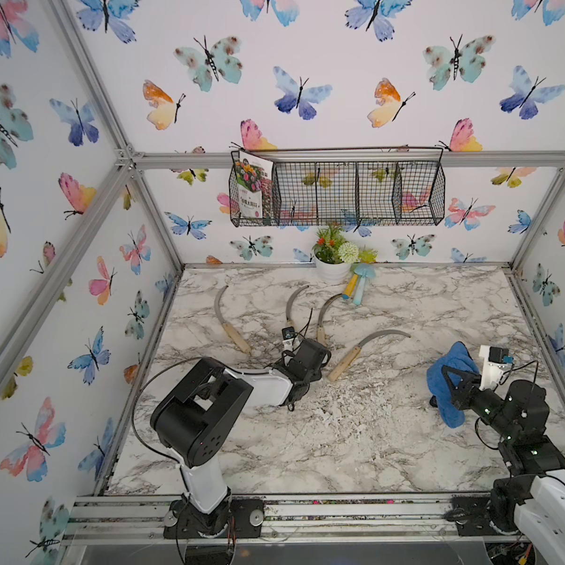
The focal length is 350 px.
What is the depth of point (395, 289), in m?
1.170
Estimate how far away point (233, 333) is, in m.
1.042
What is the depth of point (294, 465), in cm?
82.7
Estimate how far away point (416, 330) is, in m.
1.068
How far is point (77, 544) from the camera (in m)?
0.728
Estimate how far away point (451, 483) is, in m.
0.802
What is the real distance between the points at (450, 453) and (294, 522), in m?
0.389
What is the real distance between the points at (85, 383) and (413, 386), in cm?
80.2
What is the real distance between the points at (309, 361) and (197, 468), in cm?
32.2
